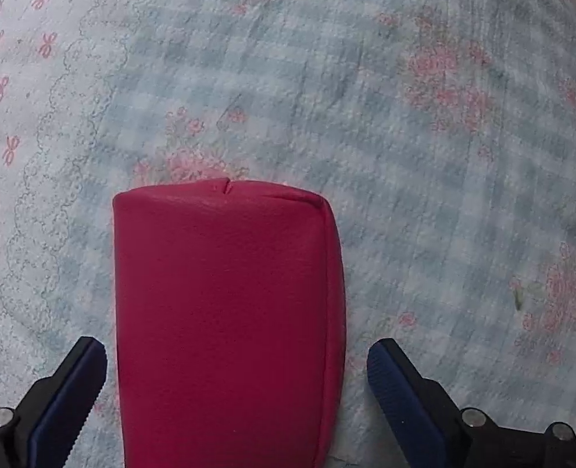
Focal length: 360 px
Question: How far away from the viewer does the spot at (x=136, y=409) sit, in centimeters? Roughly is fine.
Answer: 9 cm

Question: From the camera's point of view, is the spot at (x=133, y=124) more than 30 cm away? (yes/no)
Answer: no

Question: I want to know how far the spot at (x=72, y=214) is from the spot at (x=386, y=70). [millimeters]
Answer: 149 mm

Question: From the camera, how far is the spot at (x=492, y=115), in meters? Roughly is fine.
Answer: 0.13 m

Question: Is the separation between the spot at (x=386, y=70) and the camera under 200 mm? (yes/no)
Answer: yes

